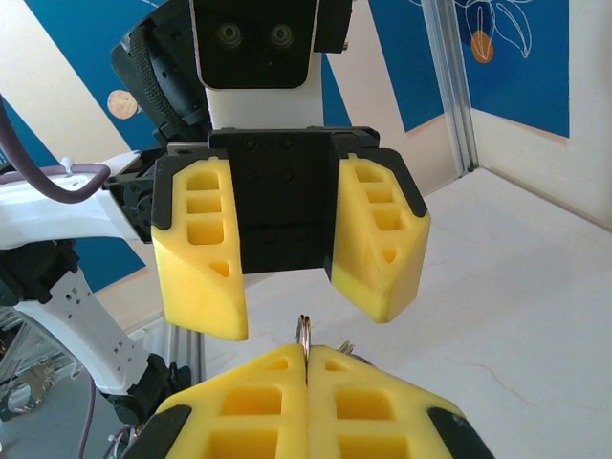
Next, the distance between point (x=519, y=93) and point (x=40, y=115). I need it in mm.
832
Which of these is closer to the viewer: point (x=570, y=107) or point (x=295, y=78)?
point (x=295, y=78)
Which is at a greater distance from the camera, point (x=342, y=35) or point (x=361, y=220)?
point (x=342, y=35)
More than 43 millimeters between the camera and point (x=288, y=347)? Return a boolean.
true
